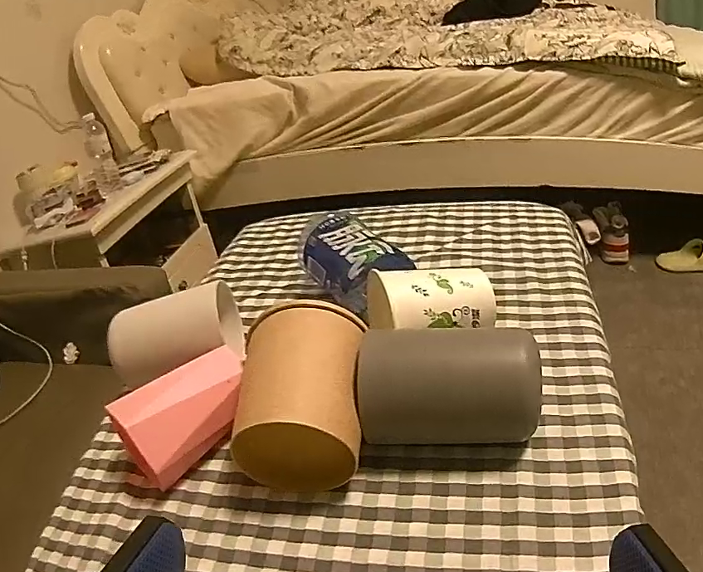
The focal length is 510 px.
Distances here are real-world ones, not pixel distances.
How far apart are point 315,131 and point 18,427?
1026 millimetres

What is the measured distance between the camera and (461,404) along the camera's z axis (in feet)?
0.87

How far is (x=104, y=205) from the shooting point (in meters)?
1.09

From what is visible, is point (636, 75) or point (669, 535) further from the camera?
point (636, 75)

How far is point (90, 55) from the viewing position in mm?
1301

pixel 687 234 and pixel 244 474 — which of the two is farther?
pixel 687 234

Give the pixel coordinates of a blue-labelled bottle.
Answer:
(347,254)

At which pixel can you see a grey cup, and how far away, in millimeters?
(451, 387), 268 millimeters

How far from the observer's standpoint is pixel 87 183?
4.039 feet

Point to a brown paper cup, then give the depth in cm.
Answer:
(301, 399), 26.3 cm

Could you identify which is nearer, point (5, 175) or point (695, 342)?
point (695, 342)

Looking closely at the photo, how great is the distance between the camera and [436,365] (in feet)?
0.90

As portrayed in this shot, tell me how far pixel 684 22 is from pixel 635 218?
1605 mm

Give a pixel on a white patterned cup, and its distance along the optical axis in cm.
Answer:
(434, 300), 34.4 cm

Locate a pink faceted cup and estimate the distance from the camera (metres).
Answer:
(181, 412), 0.307 metres

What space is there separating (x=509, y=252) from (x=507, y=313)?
10.5 centimetres

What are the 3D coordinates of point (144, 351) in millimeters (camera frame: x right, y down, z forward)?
(-161, 46, 373)

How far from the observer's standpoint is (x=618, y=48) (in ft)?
3.46

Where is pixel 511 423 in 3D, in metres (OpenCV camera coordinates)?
(0.088, 0.074, 0.264)

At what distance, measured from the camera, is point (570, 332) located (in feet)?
1.22

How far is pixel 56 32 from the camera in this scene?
4.059 ft

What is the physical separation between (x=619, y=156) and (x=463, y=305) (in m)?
1.07
